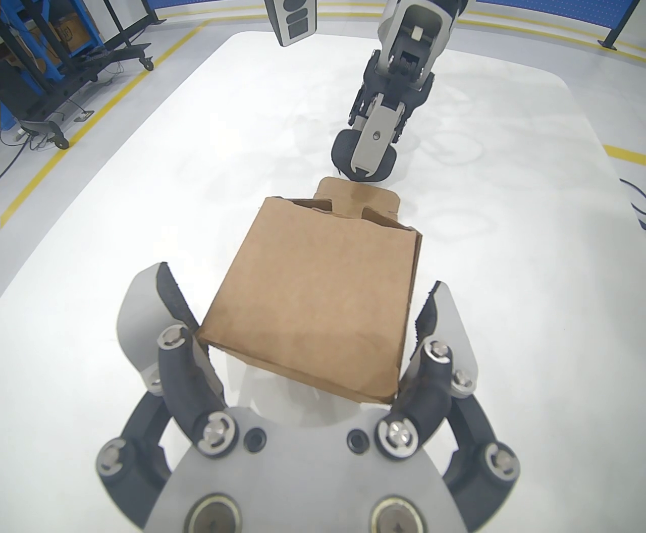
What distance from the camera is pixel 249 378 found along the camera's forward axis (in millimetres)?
161

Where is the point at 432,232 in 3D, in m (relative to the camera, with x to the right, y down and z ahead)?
(0.111, -0.034, 0.214)

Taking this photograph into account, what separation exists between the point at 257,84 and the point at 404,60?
0.867 ft

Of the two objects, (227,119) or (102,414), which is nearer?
(102,414)

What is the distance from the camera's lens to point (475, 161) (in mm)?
256

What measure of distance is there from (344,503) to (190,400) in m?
0.046

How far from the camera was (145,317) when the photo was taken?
8.4 cm

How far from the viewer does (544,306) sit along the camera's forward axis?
179mm

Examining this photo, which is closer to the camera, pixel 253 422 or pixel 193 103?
pixel 253 422

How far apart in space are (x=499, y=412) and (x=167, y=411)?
18.8 centimetres

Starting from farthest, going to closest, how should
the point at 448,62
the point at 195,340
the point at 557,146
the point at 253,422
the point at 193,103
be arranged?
the point at 448,62, the point at 193,103, the point at 557,146, the point at 195,340, the point at 253,422

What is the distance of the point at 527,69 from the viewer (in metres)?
0.357

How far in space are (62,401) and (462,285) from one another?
0.309 m

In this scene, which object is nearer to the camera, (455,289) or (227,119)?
(455,289)

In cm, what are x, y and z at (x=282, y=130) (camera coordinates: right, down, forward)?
(-3.2, -17.0, 28.8)

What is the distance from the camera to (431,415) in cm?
6.6

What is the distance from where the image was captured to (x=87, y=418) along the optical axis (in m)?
0.150

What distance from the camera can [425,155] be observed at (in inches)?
10.27

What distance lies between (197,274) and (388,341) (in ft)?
0.547

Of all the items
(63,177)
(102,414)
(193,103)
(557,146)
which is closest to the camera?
(102,414)

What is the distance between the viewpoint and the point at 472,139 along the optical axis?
272mm

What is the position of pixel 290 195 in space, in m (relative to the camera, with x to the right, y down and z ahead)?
(-0.018, -0.075, 0.238)

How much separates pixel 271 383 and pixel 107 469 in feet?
0.356
